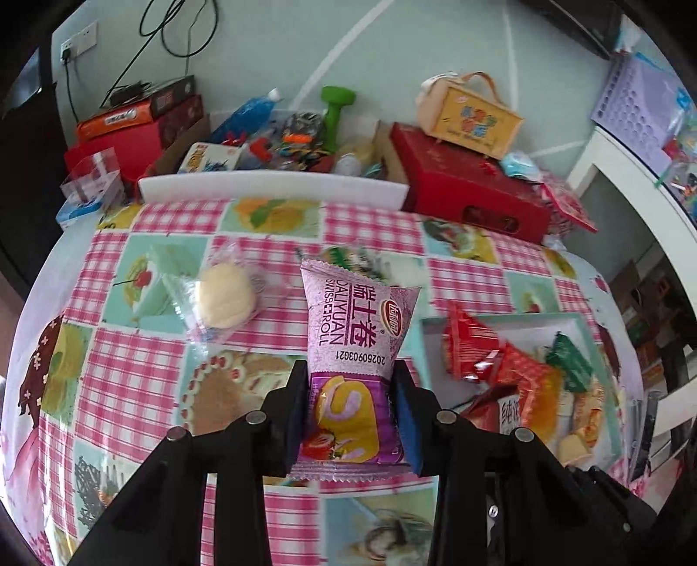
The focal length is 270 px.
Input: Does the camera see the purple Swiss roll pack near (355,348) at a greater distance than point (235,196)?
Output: nope
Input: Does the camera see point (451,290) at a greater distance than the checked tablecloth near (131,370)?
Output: yep
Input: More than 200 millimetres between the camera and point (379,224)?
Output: yep
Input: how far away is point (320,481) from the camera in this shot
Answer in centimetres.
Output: Approximately 17.4 centimetres.
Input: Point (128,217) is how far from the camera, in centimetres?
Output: Around 25.5 centimetres.
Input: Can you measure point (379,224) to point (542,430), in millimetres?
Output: It's about 299 millimetres.
